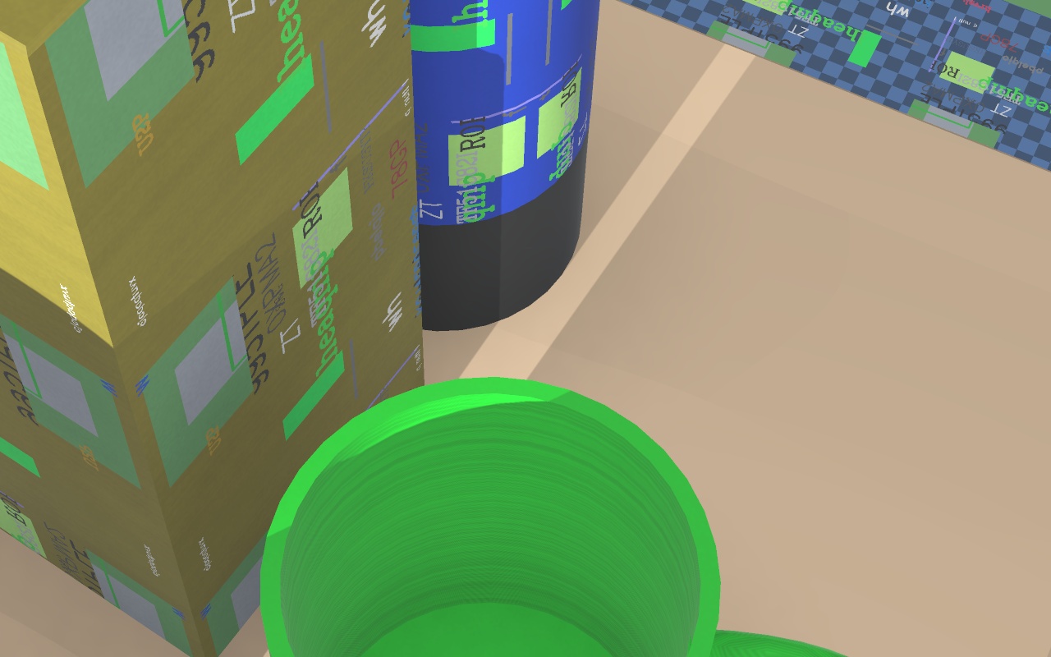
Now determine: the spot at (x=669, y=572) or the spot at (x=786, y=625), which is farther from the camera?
spot at (x=786, y=625)
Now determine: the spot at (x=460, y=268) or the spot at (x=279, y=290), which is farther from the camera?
spot at (x=460, y=268)
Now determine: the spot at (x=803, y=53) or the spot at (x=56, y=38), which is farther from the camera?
spot at (x=803, y=53)
